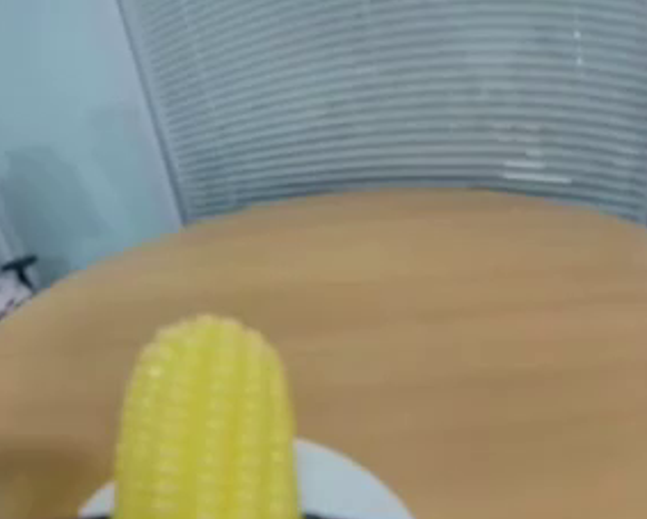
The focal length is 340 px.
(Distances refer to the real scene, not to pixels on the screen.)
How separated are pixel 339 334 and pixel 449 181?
57.1 cm

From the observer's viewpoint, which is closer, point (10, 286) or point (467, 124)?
point (467, 124)

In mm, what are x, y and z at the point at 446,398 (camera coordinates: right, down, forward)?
(73, 74, 191)

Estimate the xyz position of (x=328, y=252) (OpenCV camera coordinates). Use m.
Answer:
(0.005, -0.008, 0.428)

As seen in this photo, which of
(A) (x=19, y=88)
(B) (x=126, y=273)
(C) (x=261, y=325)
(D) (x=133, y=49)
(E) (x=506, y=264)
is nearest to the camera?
(C) (x=261, y=325)

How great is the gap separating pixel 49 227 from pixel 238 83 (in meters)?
0.997

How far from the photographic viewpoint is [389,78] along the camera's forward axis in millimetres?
685

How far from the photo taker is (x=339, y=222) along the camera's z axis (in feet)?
1.785

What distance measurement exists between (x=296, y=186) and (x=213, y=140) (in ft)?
0.753

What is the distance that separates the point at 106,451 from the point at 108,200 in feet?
3.457

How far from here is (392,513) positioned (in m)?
0.114

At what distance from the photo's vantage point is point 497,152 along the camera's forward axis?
0.683m

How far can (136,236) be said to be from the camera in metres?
1.019

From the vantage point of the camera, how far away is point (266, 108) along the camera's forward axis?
766 millimetres

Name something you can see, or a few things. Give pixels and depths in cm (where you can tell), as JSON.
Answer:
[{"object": "plate", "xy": [369, 490], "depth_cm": 12.3}, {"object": "table", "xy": [540, 325]}]

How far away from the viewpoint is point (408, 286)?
32.8 cm

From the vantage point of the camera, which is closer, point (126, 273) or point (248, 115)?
point (126, 273)

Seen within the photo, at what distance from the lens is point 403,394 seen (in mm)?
196
